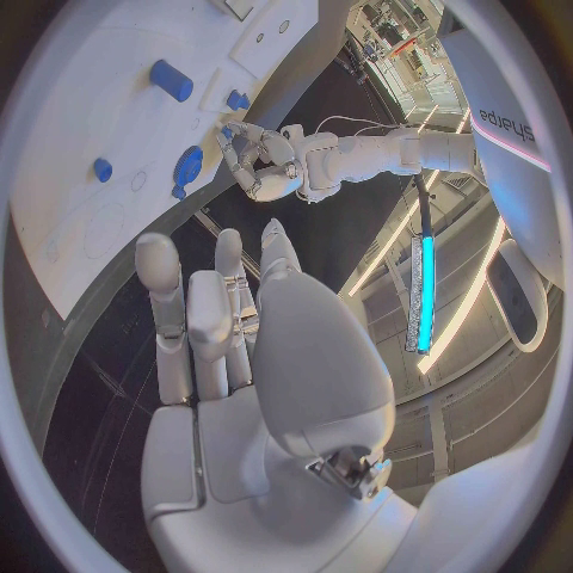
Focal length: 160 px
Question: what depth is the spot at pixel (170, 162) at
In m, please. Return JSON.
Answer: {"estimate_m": 0.173}

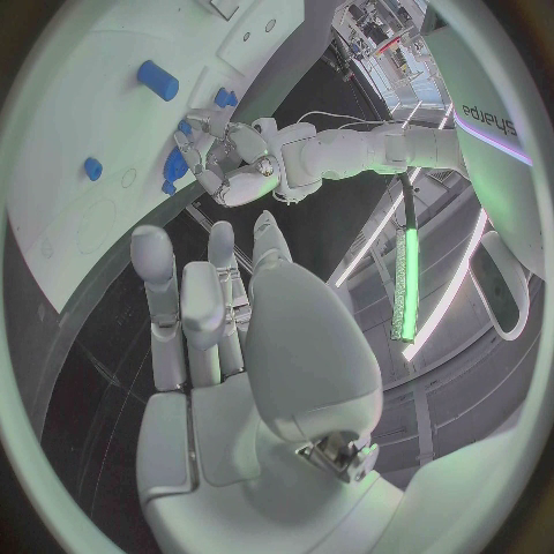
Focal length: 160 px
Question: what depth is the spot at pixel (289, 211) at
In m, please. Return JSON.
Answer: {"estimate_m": 1.037}

